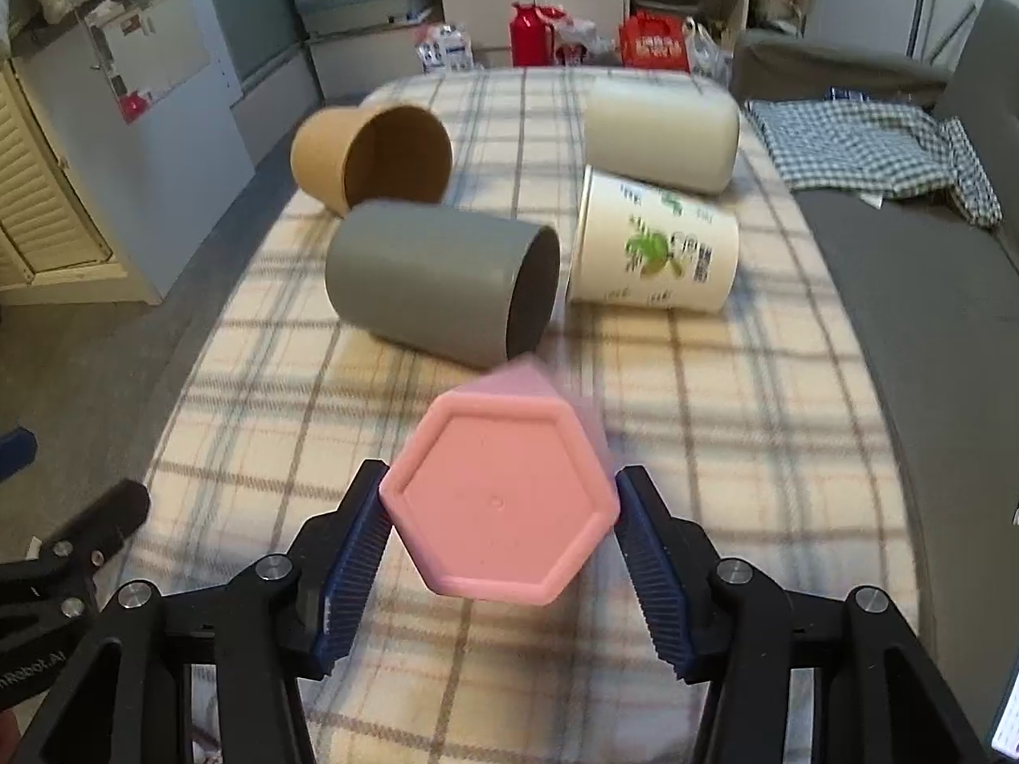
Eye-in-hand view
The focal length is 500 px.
toward the brown paper cup at x=399, y=162, the camera-relative depth direction for the pink hexagonal cup at x=497, y=496: farther
With the checked cloth at x=752, y=416 as the reference, the grey cup at x=444, y=282 lies to the left in the picture.
For the checked cloth at x=752, y=416 to get to the pink hexagonal cup at x=497, y=496, it must be dragged across the image to the left.
Compared with the pink hexagonal cup at x=497, y=496, the checked cloth at x=752, y=416 is, in distance from the camera, farther.
If the checked cloth at x=752, y=416 were picked up and set down at the brown paper cup at x=399, y=162, it would have traveled across the image to the left.
